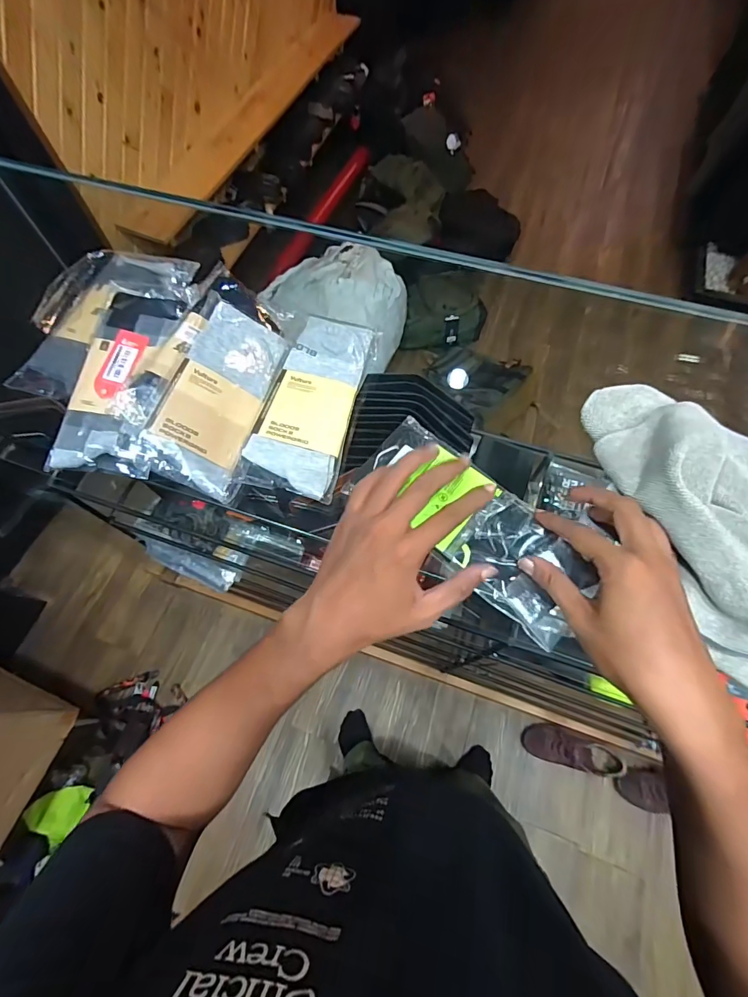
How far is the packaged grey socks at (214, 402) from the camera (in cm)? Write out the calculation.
Endpoints: (250, 317), (178, 482)
True size: about 17.0 cm
Apparent size = sqrt((250 - 178)^2 + (482 - 317)^2) = 180 px
Focal length: about 420 px
Distance from the camera = focal length * true size / apparent size = 420 * 17.0 / 180 = 39.7 cm
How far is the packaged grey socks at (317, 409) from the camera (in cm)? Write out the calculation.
Endpoints: (332, 320), (281, 487)
True size: about 17.1 cm
Apparent size = sqrt((332 - 281)^2 + (487 - 320)^2) = 175 px
Distance from the camera = focal length * true size / apparent size = 420 * 17.1 / 175 = 41.0 cm
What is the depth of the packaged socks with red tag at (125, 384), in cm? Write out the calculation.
Endpoints: (138, 295), (96, 470)
True size: about 17.3 cm
Apparent size = sqrt((138 - 96)^2 + (470 - 295)^2) = 180 px
Distance from the camera = focal length * true size / apparent size = 420 * 17.3 / 180 = 40.4 cm
